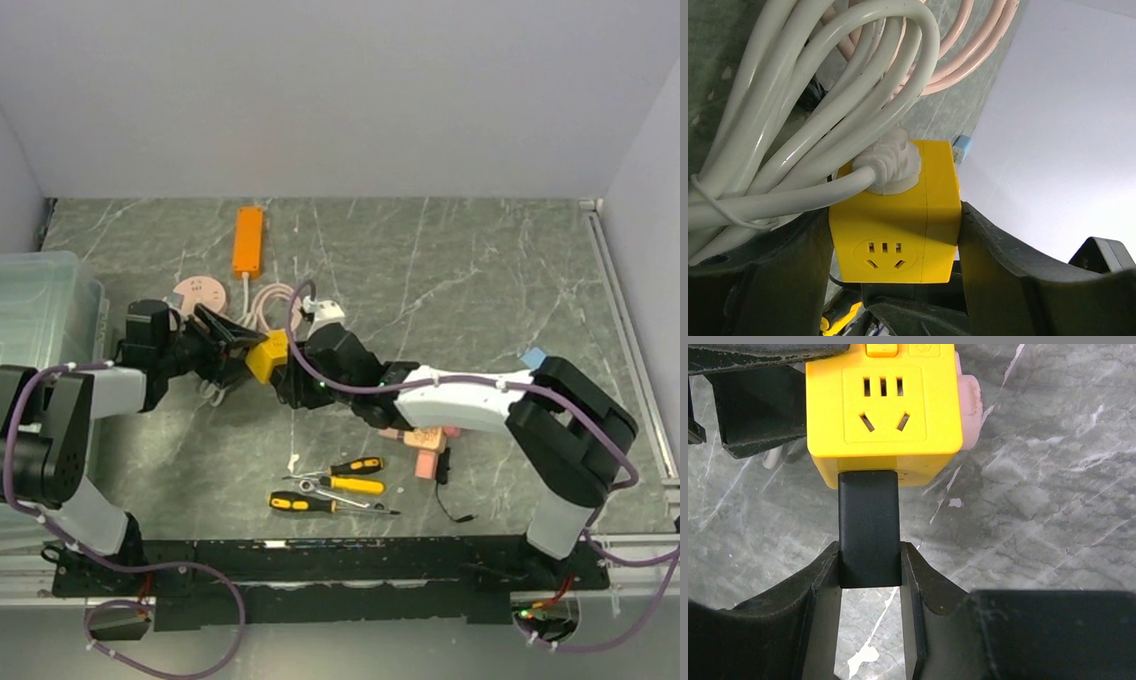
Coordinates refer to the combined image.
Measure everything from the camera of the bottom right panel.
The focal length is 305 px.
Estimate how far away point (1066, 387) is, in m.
0.168
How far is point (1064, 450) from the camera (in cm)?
16.9
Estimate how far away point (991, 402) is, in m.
0.184
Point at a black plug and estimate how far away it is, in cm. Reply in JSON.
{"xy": [868, 527], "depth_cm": 13.4}
